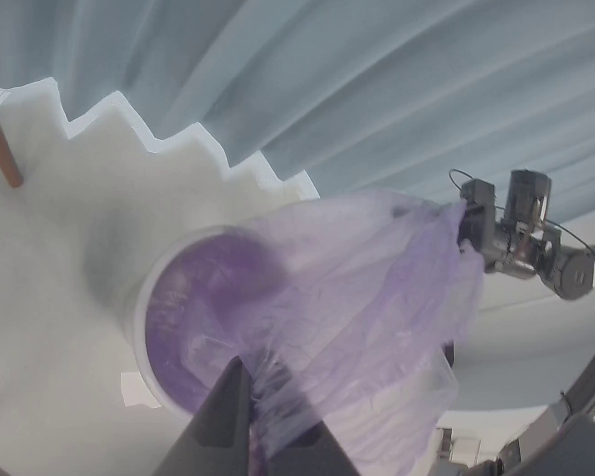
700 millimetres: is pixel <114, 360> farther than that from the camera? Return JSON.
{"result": false}

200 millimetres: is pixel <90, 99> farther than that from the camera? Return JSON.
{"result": true}

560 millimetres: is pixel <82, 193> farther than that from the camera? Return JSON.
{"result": false}

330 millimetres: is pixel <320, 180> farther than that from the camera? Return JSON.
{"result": true}

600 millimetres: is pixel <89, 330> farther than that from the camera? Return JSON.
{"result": false}

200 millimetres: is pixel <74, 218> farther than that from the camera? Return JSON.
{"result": true}

